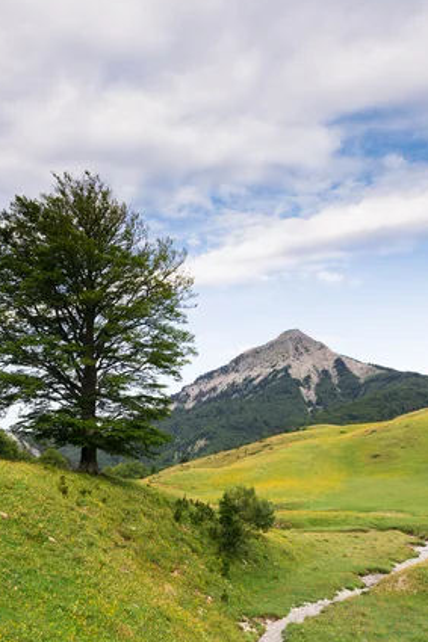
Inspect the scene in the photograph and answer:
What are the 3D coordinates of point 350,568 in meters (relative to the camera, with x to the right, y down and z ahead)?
(12.04, 22.09, 41.63)

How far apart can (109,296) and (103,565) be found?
1881cm

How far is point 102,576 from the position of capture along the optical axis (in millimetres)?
21300

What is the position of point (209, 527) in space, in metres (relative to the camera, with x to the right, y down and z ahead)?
(-0.42, 16.74, 37.31)

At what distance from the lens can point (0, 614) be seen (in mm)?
15130

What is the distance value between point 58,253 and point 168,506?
21574mm

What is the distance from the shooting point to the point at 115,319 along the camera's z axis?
112ft

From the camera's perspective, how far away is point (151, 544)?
29286 mm

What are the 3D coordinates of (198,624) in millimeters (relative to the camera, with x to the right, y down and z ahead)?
(-758, 14571, 22087)

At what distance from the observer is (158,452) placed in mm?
35701

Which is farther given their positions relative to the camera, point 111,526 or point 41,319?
point 41,319

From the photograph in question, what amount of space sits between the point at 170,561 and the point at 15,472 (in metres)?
11.3

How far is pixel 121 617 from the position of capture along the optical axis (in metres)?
18.7

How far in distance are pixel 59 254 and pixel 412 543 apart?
51.5 metres

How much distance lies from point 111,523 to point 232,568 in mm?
11514

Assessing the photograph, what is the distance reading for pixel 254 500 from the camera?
44022mm

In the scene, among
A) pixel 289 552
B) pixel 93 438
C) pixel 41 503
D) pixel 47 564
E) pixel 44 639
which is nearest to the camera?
pixel 44 639

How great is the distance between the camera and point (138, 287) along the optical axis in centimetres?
3589

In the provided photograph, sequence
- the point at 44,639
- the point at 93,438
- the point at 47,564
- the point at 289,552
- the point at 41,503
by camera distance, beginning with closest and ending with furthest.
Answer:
the point at 44,639 → the point at 47,564 → the point at 41,503 → the point at 93,438 → the point at 289,552

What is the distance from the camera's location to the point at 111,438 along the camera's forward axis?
33.1m

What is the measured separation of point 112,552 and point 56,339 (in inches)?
561

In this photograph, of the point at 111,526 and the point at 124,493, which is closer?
the point at 111,526

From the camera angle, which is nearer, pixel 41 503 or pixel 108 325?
pixel 41 503
